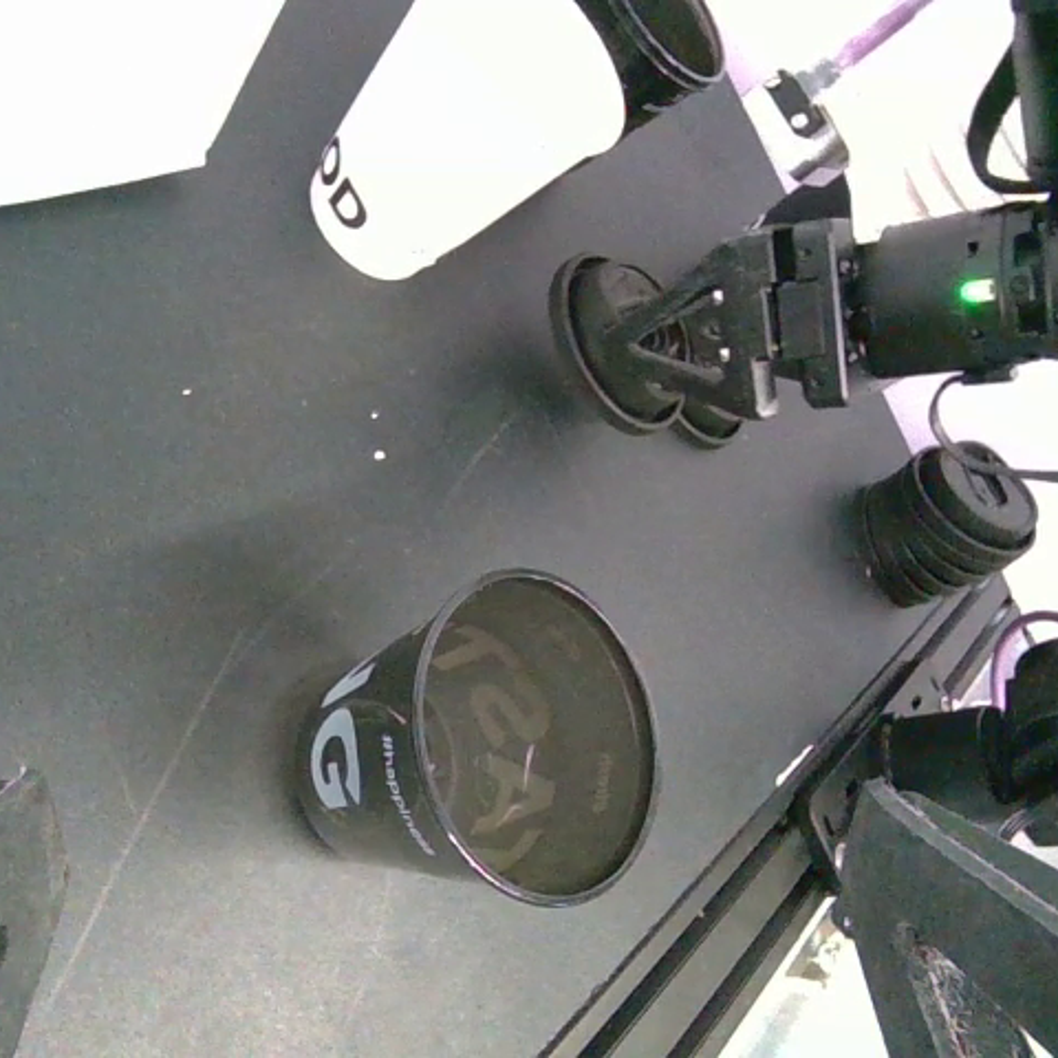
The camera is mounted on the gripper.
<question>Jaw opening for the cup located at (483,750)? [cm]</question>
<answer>9.9 cm</answer>
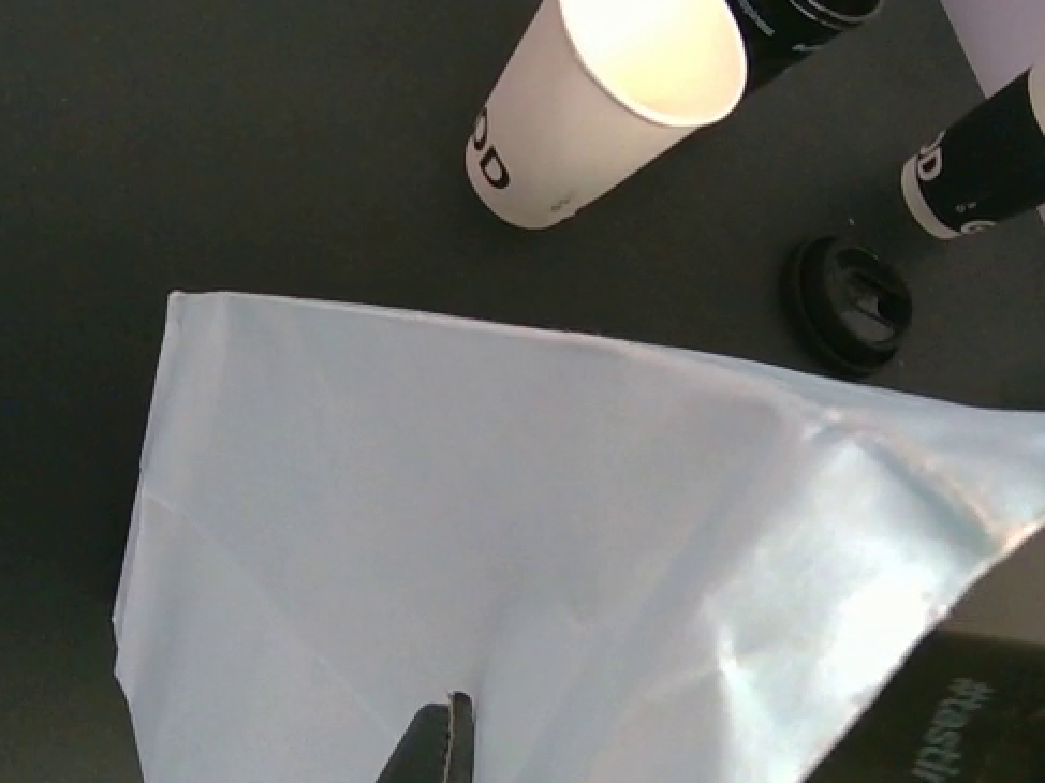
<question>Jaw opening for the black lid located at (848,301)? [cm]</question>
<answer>7.9 cm</answer>
